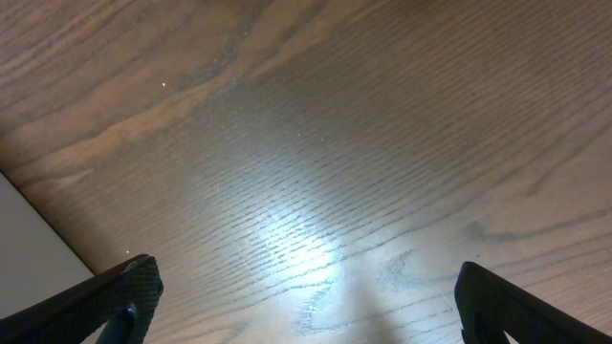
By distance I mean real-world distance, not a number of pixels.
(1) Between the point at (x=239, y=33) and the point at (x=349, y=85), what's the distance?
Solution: 0.081 meters.
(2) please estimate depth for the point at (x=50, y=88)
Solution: 0.215 meters.
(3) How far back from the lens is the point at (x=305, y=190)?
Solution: 0.241 meters.
